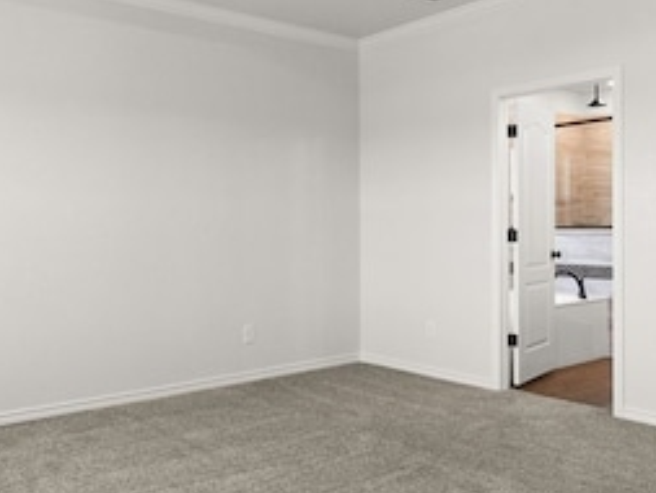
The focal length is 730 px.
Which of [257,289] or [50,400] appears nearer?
[50,400]

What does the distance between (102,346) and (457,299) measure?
8.31ft

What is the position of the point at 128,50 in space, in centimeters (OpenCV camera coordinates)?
(-133, -130, 467)

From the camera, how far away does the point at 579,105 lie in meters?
7.72

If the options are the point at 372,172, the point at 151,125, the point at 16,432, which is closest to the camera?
the point at 16,432

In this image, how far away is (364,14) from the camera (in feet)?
17.5

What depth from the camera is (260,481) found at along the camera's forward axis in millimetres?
3388

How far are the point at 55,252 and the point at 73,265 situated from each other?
14 cm

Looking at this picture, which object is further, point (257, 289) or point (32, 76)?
point (257, 289)

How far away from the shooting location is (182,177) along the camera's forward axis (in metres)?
4.97

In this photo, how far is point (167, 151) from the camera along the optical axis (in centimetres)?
488

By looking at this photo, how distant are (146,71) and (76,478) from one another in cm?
265

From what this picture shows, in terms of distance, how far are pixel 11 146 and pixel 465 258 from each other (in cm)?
317

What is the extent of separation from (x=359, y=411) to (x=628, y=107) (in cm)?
244

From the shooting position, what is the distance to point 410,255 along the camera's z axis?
575 cm

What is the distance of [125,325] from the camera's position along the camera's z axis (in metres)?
4.71

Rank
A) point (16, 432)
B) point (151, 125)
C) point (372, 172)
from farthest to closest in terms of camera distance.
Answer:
point (372, 172) > point (151, 125) > point (16, 432)

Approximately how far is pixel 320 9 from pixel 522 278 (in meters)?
2.41

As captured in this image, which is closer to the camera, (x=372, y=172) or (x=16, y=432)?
(x=16, y=432)

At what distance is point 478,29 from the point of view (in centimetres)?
523

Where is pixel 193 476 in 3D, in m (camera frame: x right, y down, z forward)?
(-0.65, 1.07, 3.44)

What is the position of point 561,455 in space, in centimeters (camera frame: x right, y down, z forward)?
(116, 104, 384)

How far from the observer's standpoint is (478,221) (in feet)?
17.4
